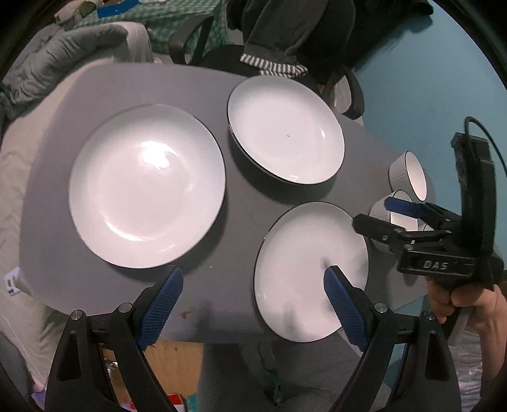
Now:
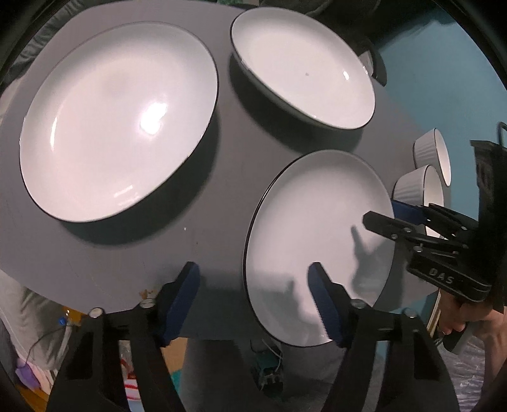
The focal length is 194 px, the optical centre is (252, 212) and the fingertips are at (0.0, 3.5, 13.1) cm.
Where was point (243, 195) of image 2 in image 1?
[249, 242]
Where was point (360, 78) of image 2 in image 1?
[334, 133]
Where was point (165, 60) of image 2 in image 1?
[181, 142]
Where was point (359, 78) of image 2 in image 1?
[333, 133]
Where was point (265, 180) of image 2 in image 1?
[263, 229]
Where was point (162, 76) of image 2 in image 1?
[181, 156]
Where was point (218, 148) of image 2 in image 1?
[229, 210]
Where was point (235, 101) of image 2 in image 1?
[237, 173]
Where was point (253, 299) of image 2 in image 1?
[265, 317]
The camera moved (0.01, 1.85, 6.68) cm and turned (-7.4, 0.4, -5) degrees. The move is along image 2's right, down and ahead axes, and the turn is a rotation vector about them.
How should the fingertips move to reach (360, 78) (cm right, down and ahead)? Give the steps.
In image 1: (334, 133)
Lens distortion: too large to triangulate
Depth ≈ 16.9 cm
Right of the camera ≈ 13.4 cm
Down from the camera ≈ -16.7 cm
Offset = (right, down, depth) − fingertips = (13.4, -16.7, 16.9) − (0.0, 3.5, 13.1) = (13.4, -20.2, 3.8) cm
If I closed now, would that point be between the fingertips? no
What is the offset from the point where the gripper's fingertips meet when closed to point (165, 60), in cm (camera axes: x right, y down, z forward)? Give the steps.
In image 1: (181, 142)
Lens distortion: too large to triangulate
Depth ≈ 11.2 cm
Right of the camera ≈ -7.3 cm
Down from the camera ≈ -12.7 cm
Offset = (right, down, depth) − fingertips = (-7.3, -12.7, 11.2) − (0.0, 3.5, 13.1) = (-7.3, -16.2, -1.9) cm
If I closed now, would that point be between the fingertips? no
